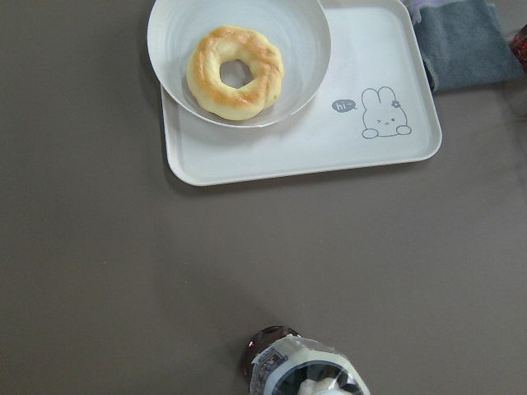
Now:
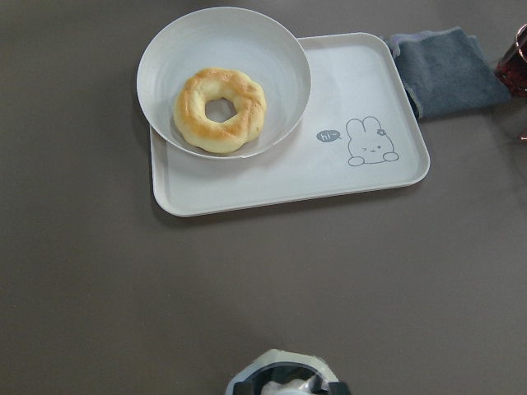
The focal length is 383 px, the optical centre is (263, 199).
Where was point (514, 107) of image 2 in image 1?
[524, 84]
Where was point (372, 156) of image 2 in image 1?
[386, 129]
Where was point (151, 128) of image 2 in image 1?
[163, 89]
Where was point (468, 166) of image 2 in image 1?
[476, 143]
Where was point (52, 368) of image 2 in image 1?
[73, 332]
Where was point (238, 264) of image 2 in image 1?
[253, 234]
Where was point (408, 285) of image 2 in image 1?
[412, 257]
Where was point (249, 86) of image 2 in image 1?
[267, 50]
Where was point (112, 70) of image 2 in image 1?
[116, 19]
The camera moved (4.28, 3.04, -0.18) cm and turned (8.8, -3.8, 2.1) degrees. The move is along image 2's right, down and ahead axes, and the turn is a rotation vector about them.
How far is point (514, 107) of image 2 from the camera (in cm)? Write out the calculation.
In image 1: (524, 84)
Lens distortion: small
Without the rotation = (524, 84) rotated by (-8.8, 3.8, -2.1) degrees = (549, 132)
Shift in x = 549 - 514 = 35 px
Pixels from centre = 549 - 263 = 286 px
Depth = (focal length · move right - pixels from centre · move ahead) / shift = (383 · 4.28 - 286 · (-0.18)) / 35 = (1639.24 - (-51.48)) / 35 = 1690.72 / 35 = 48.3 cm
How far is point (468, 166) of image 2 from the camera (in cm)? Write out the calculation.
In image 1: (476, 143)
Lens distortion: small
Without the rotation = (476, 143) rotated by (-8.8, 3.8, -2.1) degrees = (506, 193)
Shift in x = 506 - 468 = 38 px
Pixels from centre = 506 - 263 = 243 px
Depth = (focal length · move right - pixels from centre · move ahead) / shift = (383 · 4.28 - 243 · (-0.18)) / 38 = (1639.24 - (-43.74)) / 38 = 1682.98 / 38 = 44.3 cm
